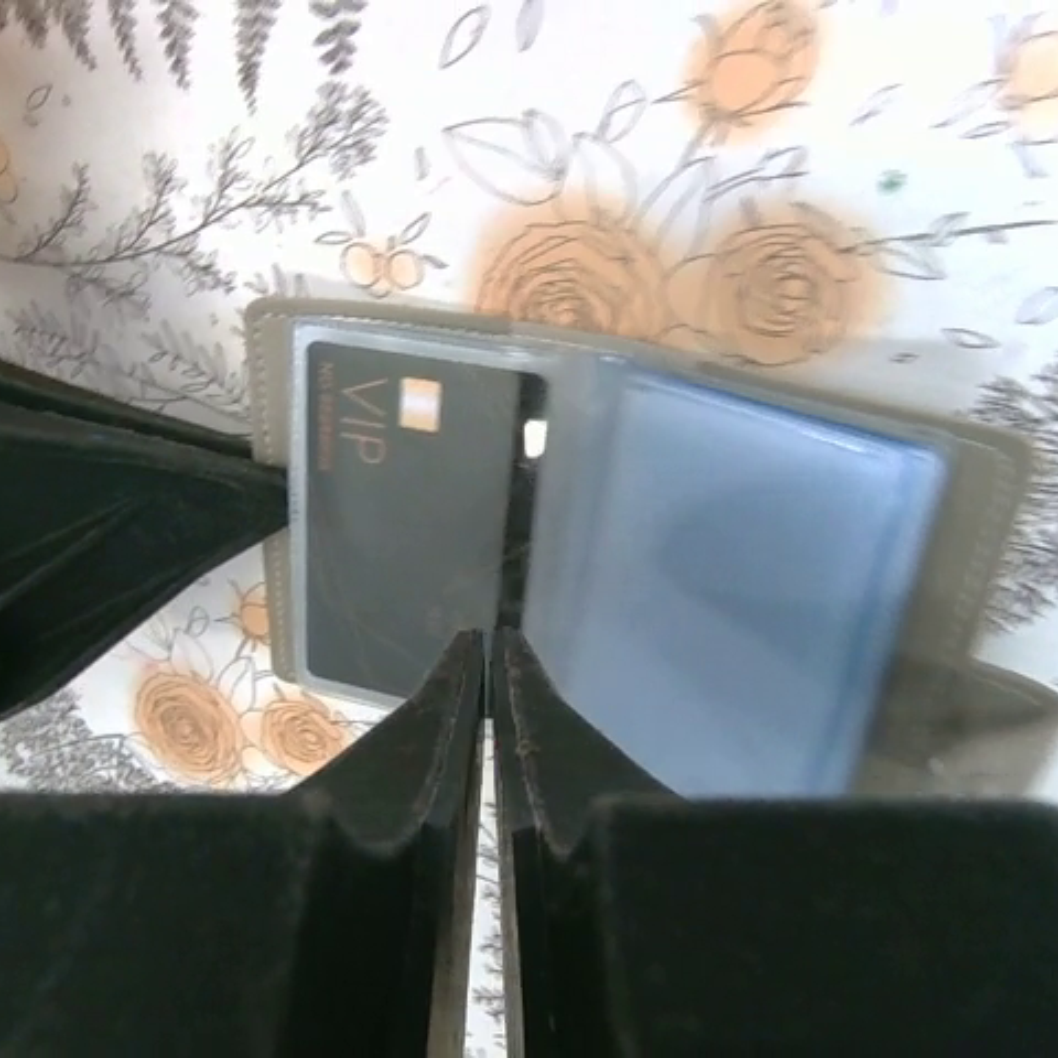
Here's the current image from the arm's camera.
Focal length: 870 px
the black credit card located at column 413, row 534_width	5.1 centimeters
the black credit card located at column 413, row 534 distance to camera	19.3 centimeters
